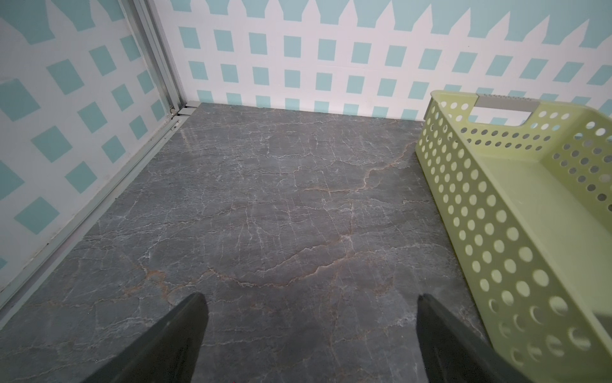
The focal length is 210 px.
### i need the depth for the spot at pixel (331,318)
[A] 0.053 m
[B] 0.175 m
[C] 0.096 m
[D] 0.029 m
B

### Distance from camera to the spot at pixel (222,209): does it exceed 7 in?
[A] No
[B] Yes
B

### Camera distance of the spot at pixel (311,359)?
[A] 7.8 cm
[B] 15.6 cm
B

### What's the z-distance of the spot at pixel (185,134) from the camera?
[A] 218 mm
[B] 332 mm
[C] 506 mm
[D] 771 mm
B

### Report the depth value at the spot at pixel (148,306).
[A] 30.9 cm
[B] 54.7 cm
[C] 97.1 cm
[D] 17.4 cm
D

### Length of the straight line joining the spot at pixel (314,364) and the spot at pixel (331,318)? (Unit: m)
0.031 m

